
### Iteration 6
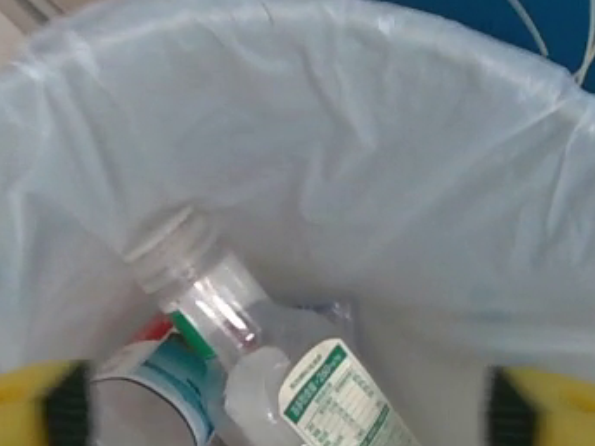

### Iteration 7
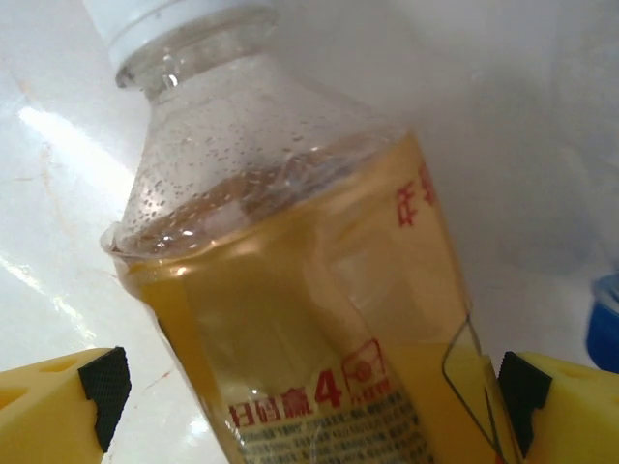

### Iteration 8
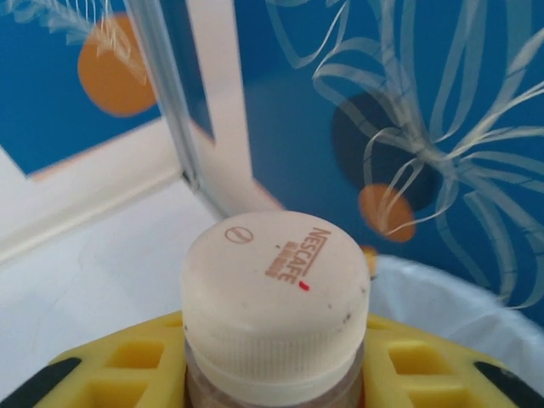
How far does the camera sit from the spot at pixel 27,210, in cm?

58.2

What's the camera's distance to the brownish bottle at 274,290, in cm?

5.7

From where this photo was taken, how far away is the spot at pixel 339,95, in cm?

27.5

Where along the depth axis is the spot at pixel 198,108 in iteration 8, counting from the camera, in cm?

56.1

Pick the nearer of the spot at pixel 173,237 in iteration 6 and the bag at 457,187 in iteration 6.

bag at 457,187 in iteration 6

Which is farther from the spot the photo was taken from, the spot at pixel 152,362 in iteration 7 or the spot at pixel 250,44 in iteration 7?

spot at pixel 152,362 in iteration 7

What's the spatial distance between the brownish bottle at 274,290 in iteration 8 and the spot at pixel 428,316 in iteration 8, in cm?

23.9

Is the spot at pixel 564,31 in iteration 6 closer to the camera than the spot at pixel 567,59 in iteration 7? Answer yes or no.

no

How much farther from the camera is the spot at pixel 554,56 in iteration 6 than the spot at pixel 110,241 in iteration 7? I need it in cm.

9.8

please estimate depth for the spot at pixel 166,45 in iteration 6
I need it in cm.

19.1

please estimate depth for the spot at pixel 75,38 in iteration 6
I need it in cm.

18.2

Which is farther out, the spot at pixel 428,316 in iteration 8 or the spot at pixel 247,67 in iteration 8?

spot at pixel 247,67 in iteration 8

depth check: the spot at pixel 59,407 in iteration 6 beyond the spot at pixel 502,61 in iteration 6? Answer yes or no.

no

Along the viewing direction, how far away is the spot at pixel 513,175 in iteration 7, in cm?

10.6

